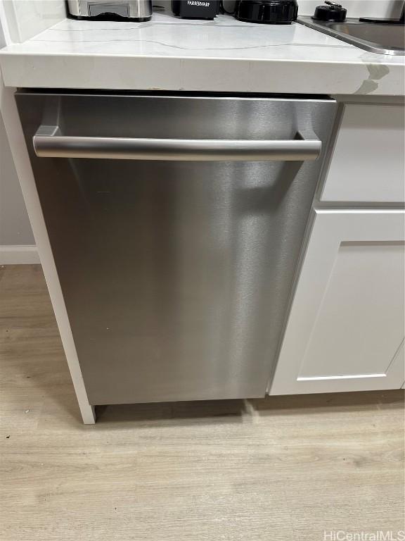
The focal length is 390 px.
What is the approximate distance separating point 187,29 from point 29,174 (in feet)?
1.37

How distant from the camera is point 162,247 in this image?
686mm

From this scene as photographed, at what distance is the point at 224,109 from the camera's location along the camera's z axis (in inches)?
22.5

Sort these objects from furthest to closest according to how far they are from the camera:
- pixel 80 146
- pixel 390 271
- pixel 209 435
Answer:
pixel 209 435, pixel 390 271, pixel 80 146

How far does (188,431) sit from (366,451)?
1.58 feet

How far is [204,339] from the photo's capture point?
846mm

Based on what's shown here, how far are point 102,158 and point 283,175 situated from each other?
28 centimetres

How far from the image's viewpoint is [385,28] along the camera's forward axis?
0.90 meters

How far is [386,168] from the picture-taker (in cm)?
66

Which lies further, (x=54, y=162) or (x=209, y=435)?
(x=209, y=435)

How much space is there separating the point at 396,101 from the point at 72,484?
1047mm

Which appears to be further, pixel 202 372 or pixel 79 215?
pixel 202 372

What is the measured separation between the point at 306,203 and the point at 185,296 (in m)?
0.28

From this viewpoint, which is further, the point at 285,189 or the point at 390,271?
the point at 390,271

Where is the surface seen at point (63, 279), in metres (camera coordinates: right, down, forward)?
(-0.26, 0.02, 0.72)

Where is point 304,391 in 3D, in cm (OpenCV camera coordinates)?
(27, 31, 102)

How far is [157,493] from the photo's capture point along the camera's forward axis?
3.09 feet

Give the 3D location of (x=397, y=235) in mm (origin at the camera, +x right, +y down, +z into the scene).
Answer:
(366, -65, 733)

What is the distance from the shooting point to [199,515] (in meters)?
0.91

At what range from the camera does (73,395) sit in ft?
3.71

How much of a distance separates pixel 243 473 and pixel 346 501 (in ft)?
0.83

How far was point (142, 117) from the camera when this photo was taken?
1.86 ft

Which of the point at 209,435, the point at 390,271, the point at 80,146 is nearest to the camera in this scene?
the point at 80,146
